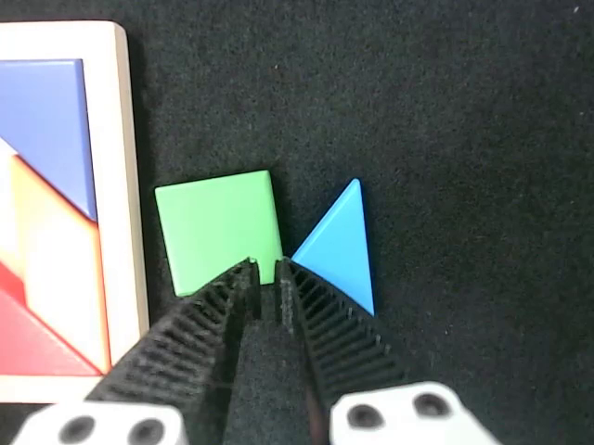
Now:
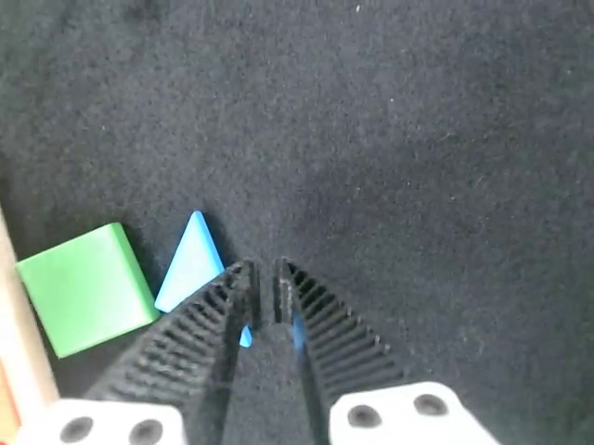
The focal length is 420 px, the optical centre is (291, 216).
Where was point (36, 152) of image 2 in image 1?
[197, 75]
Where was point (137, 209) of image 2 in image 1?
[289, 162]
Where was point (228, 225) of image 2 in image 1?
[379, 200]
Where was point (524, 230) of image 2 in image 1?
out of view
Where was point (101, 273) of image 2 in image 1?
[245, 220]
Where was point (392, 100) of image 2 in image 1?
[583, 113]
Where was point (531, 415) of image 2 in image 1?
out of view
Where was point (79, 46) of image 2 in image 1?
out of view
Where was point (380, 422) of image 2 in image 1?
on the gripper
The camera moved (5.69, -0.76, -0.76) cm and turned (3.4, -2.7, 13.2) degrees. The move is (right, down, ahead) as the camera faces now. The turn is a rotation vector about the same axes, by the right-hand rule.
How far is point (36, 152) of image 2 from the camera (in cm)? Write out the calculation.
Same point in image 1: (197, 75)
Lens distortion: small
With the camera's turn undone = (197, 75) rotated by (-3.4, 2.7, -13.2) degrees = (193, 125)
Shift in x = 193 - 36 = 157 px
Pixels from centre = 193 - 291 = -98 px
Depth = (focal length * move right - pixels from centre * move ahead) / shift = (420 * 5.69 - (-98) * (-0.76)) / 157 = (2389.8 - 74.48) / 157 = 2315.32 / 157 = 14.7 cm
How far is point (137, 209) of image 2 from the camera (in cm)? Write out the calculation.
Same point in image 1: (289, 162)
Lens distortion: small
With the camera's turn undone = (289, 162) rotated by (-3.4, 2.7, -13.2) degrees = (299, 187)
Shift in x = 299 - 137 = 162 px
Pixels from centre = 299 - 291 = 8 px
Depth = (focal length * move right - pixels from centre * move ahead) / shift = (420 * 5.69 - 8 * (-0.76)) / 162 = (2389.8 - (-6.08)) / 162 = 2395.88 / 162 = 14.8 cm
